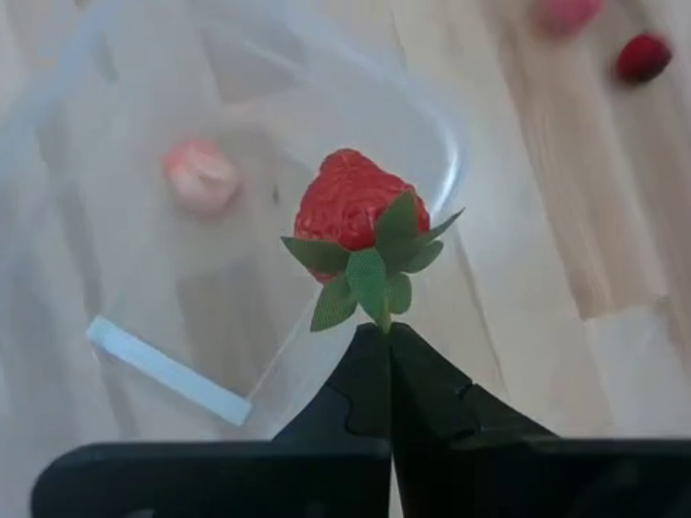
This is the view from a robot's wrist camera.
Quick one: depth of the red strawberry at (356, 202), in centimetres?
11.7

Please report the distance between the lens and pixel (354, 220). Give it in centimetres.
11.5

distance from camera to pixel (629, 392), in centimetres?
21.8

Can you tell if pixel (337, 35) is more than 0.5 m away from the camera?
No.

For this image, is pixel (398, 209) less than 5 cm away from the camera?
No.

